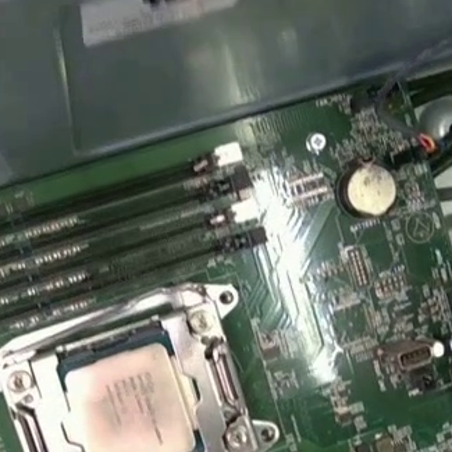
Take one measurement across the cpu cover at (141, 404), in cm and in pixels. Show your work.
Real span ≈ 8.3 cm
Endpoints: (22, 445), (237, 373)
Span in pixels = √((237 - 22)² + (445 - 373)²) = 227 px
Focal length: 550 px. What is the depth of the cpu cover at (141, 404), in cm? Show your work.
Depth = focal length × real span / span in pixels = 550 × 8.3 / 227 = 20.1 cm
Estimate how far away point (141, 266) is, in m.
0.204
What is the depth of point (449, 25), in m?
0.172
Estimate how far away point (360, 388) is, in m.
0.219
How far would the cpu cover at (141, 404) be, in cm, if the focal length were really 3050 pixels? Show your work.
Depth = focal length × real span / span in pixels = 3050 × 8.3 / 227 = 111.5 cm
